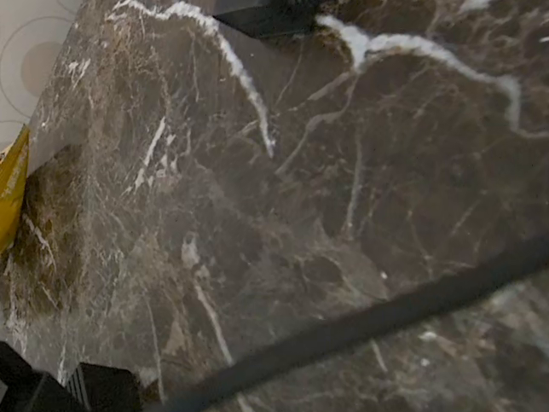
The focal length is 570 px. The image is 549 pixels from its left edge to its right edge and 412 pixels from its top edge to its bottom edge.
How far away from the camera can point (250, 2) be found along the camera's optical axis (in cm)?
22.6

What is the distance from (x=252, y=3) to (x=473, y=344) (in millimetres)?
129

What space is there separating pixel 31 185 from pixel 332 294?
317 mm

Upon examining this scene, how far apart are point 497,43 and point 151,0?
0.747 feet

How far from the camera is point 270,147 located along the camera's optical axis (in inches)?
9.45

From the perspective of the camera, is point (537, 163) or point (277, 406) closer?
point (537, 163)

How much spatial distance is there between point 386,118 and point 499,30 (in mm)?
36

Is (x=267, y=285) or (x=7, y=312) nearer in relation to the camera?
(x=267, y=285)

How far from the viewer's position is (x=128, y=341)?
27.6 centimetres

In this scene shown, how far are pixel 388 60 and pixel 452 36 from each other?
20 millimetres

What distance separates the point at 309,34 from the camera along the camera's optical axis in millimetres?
240

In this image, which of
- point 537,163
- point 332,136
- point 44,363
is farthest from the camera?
point 44,363

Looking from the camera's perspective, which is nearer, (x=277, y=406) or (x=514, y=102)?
(x=514, y=102)

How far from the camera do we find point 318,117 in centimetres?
22.5

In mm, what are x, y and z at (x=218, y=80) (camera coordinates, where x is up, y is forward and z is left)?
(55, 277, 27)

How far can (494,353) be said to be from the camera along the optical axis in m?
0.16

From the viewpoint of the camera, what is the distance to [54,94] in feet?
1.48

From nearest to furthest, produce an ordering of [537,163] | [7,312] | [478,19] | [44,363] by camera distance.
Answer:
[537,163] → [478,19] → [44,363] → [7,312]

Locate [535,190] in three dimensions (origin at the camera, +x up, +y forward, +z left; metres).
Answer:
(0.004, 0.168, -0.057)

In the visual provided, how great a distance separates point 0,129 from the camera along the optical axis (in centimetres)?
54.2

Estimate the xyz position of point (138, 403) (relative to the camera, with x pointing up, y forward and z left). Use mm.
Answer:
(-83, 254, 60)

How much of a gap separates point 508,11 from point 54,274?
0.920 feet

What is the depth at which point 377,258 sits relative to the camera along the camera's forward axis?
0.19 m
